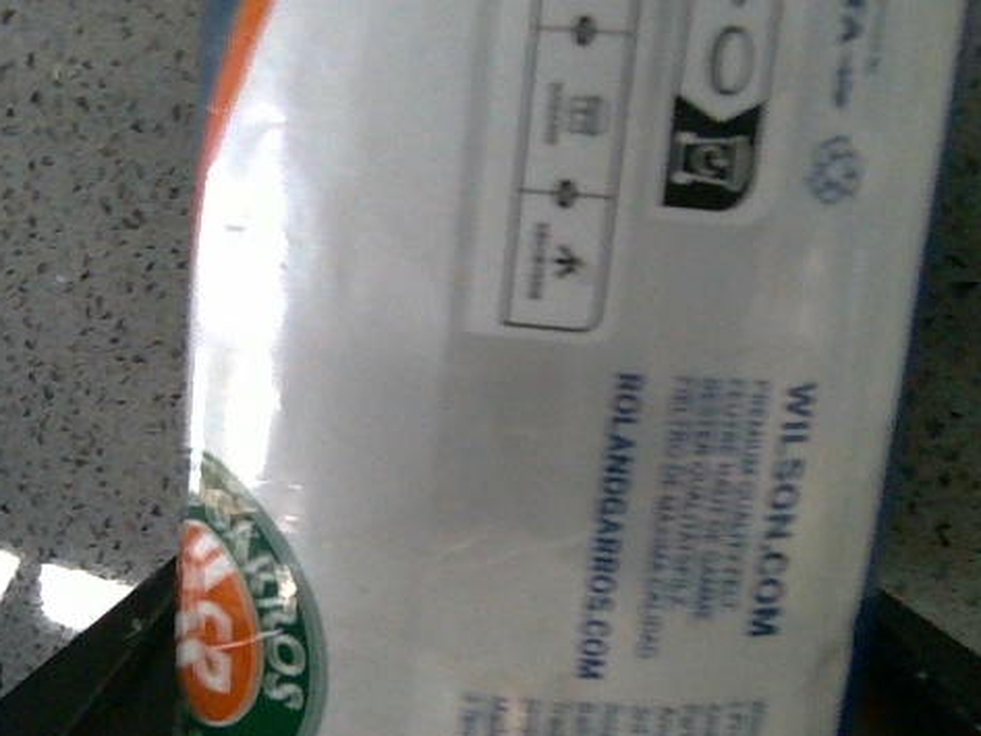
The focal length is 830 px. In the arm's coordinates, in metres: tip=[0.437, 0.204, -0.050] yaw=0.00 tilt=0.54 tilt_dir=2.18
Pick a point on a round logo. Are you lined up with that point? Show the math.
Round logo: at (251, 652)
Going straight down, the gripper lands at: (486, 576)
Gap right in the picture ≈ -0.012 m
Gap up in the picture ≈ 0.002 m
Picture right, in the arm's axes = (cos(yaw), sin(yaw)) = (cos(0.00), sin(0.00)) = (1.000, 0.000)
Picture up, in the arm's axes = (-sin(yaw), cos(yaw)) = (0.000, 1.000)
Move = gap right × picture right + gap up × picture up = -0.012 × (1.000, 0.000) + 0.002 × (0.000, 1.000) = (-0.012, 0.002) m
New position = tip + move = (0.437, 0.204) + (-0.012, 0.002) = (0.425, 0.206) m
Length of the move = √((-0.012)² + 0.002²) = 0.012 m
Lined up (within 0.02 m)? 0.012 < 0.02, so yes
